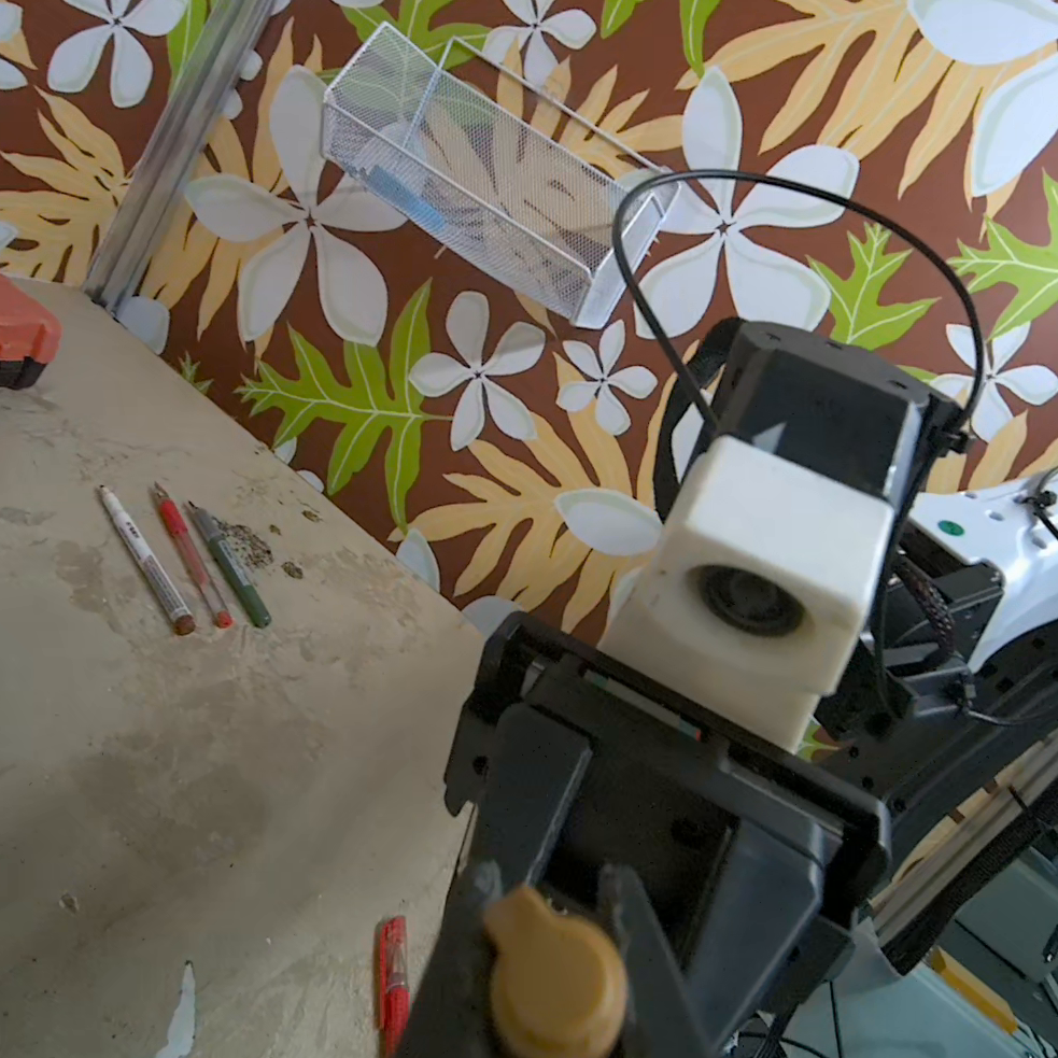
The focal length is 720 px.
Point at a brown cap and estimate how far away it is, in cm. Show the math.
Location: (561, 983)
Edges: (490, 983), (625, 973)
Size in pixels = sqrt((625 - 490)^2 + (983 - 973)^2) = 135 px
Real size ≈ 1.3 cm
Distance = focal length * real size / size in pixels = 720 * 1.3 / 135 = 6.9 cm
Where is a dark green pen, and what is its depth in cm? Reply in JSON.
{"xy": [209, 525], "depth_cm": 53.2}
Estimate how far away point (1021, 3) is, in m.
0.583
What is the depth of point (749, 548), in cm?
10.8
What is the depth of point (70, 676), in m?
0.368
